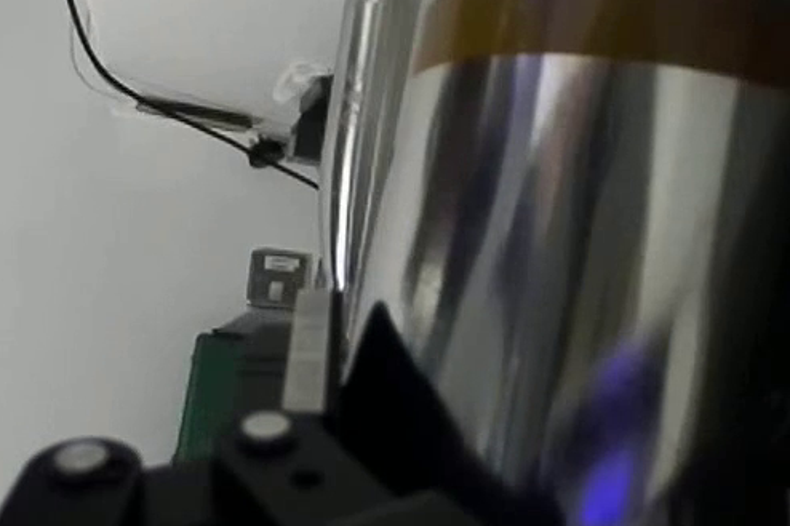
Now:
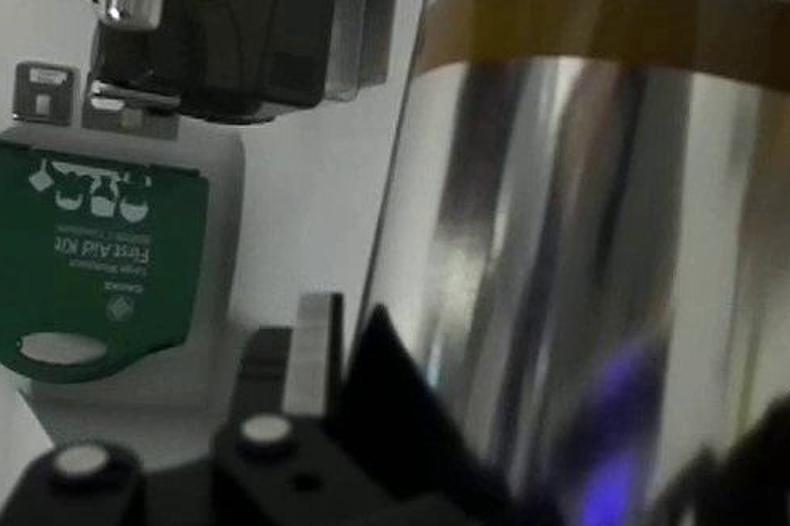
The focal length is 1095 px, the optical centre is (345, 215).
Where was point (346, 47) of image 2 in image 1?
hidden
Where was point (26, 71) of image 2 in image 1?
[261, 258]
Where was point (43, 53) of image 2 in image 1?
[277, 241]
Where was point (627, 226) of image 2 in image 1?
moved
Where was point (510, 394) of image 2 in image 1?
moved
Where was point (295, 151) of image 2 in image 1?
hidden
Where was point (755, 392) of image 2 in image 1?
moved
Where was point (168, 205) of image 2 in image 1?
hidden
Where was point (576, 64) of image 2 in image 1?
moved
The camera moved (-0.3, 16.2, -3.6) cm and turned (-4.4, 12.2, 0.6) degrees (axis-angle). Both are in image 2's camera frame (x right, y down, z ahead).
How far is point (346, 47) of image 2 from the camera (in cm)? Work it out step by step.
Same point in image 1: hidden, so can't triangulate
Estimated depth: about 122.1 cm
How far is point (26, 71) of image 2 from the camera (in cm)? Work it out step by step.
Same point in image 1: (261, 258)
Lens distortion: small
Corrected for the turn = (261, 258) rotated by (4.4, -12.2, -0.6) degrees = (19, 176)
Disparity in y = 176 - 71 = 105 px
Pixels from centre = 176 - 215 = -39 px
Depth = (focal length * move down - pixels from centre * move ahead) / disparity = (1095 * 16.2 - (-39) * (-3.6)) / 105 = (17739 - 140.4) / 105 = 17598.6 / 105 = 167.6 cm
